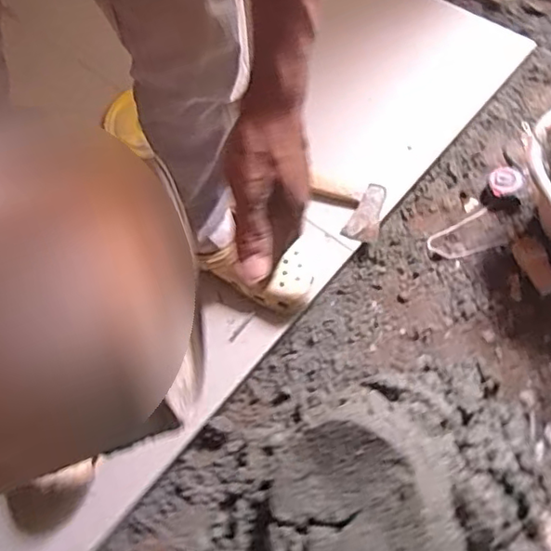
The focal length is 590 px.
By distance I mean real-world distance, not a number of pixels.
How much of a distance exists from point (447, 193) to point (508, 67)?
13.31 inches

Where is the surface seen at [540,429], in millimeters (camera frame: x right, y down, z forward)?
(362, 197, 802)

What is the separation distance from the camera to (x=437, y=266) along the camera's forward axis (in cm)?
92.1

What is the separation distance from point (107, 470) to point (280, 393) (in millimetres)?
230

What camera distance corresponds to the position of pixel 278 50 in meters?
0.378

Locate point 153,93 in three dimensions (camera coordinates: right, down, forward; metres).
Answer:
(-0.129, -0.207, 0.650)

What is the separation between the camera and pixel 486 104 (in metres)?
1.034

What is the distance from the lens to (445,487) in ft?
2.265

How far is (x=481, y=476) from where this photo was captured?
0.705m

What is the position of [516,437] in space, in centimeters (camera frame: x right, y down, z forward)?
(31.7, 19.8, 77.6)

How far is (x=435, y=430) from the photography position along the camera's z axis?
73.5 centimetres

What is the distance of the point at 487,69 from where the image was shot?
1.091 m

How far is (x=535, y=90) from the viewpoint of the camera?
1.046 meters

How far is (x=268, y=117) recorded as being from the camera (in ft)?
1.267
